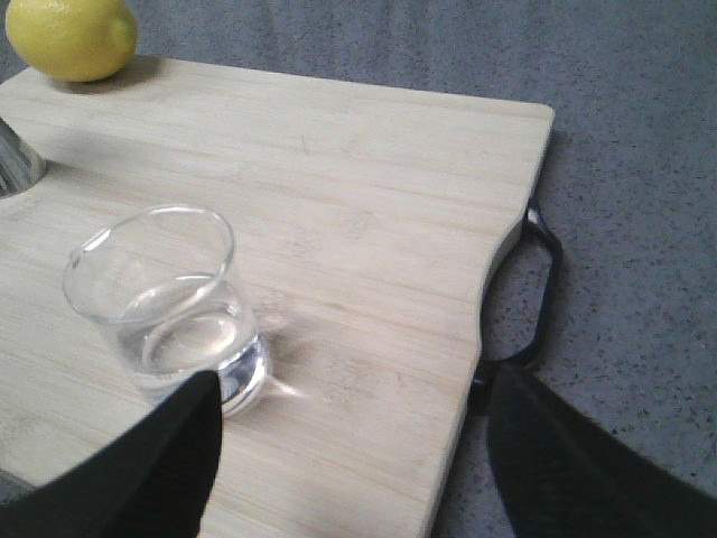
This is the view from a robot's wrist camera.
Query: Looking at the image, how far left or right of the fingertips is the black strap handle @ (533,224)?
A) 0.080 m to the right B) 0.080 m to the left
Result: A)
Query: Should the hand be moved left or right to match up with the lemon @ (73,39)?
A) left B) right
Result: A)
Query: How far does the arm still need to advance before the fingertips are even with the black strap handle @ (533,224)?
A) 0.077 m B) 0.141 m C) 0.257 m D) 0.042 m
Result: B)
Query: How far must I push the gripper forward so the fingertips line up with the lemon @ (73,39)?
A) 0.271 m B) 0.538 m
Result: A)
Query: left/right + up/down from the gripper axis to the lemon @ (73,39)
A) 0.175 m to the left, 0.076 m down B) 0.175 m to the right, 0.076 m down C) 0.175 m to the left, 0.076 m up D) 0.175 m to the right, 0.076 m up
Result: C)
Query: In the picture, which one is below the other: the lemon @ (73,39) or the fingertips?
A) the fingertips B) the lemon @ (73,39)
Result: A)
